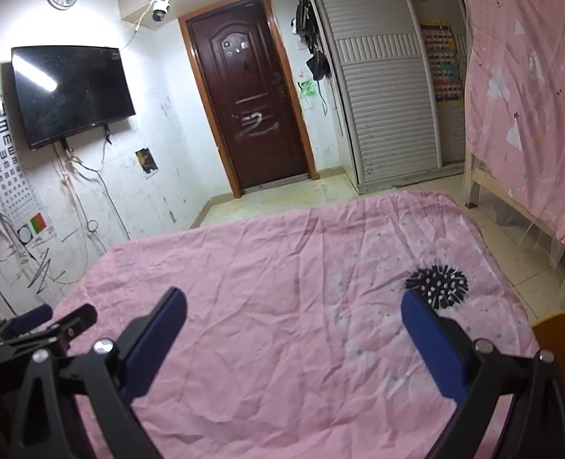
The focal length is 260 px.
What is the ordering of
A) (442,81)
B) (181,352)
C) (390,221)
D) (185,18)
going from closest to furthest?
(181,352)
(390,221)
(442,81)
(185,18)

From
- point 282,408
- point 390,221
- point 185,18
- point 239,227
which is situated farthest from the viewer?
point 185,18

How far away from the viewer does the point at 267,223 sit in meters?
0.34

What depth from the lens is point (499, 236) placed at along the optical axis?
3.685ft

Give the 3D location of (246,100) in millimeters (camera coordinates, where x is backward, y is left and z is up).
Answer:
(-2367, 366, 1278)

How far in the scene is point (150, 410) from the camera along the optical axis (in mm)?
144

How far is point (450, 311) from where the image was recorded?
15.4 centimetres

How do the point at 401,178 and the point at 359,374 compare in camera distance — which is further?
the point at 401,178

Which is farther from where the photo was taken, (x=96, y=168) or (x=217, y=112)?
(x=217, y=112)

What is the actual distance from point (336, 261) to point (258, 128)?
249.6 centimetres

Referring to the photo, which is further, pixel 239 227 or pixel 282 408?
pixel 239 227

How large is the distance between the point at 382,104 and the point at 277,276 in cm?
188.7

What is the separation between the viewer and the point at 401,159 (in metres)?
1.89

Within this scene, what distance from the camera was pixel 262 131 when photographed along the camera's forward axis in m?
2.50

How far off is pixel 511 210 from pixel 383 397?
63.78 inches

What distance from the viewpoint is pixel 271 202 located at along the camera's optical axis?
2.42m

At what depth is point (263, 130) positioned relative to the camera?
2500 mm

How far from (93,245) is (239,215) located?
55.04 inches

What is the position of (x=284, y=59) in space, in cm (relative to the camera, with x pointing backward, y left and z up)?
(-205.8, -0.5, 156.8)

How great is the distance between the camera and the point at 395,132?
5.869 ft

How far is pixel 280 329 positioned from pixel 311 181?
2489mm

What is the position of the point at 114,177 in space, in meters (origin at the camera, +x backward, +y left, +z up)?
(-1.360, 1.046, 0.311)

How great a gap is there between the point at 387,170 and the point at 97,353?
7.076 feet
